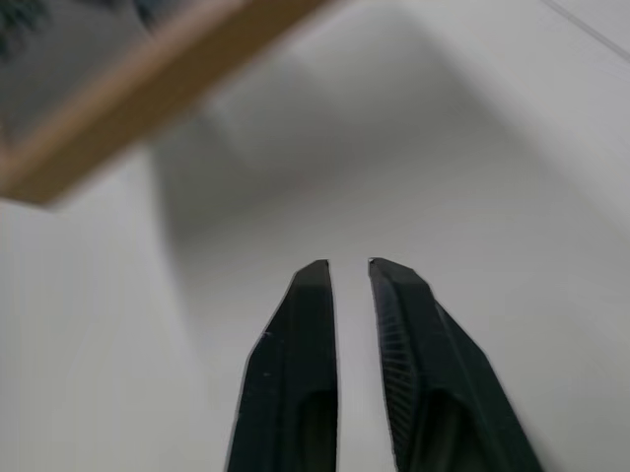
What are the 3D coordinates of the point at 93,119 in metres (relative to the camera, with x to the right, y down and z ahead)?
(-0.067, -0.035, 0.116)

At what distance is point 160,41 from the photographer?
0.11 m

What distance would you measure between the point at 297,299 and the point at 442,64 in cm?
19.2

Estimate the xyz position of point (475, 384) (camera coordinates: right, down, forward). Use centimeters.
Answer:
(2.5, 2.3, 6.0)

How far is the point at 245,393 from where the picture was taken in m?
0.06

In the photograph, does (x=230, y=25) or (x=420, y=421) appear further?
(x=230, y=25)

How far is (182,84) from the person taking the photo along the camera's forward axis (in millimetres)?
117

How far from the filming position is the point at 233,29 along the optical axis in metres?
0.11

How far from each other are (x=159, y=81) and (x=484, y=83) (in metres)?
0.17

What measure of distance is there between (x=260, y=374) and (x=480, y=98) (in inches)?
7.61

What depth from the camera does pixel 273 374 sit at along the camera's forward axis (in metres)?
0.06

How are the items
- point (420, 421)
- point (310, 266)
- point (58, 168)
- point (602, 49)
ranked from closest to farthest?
point (420, 421)
point (310, 266)
point (58, 168)
point (602, 49)

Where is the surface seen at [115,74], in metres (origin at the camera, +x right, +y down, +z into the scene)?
(-0.058, -0.047, 0.112)

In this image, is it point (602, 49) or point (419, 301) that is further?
point (602, 49)

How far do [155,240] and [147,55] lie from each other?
0.12 meters

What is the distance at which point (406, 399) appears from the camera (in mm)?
64

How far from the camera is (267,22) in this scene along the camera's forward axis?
11.0cm

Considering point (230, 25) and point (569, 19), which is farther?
point (569, 19)

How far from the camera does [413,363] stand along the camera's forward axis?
6.3cm

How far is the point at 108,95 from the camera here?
0.11 meters

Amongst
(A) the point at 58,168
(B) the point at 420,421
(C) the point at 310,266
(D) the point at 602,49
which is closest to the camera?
(B) the point at 420,421

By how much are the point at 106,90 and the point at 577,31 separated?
0.23 m
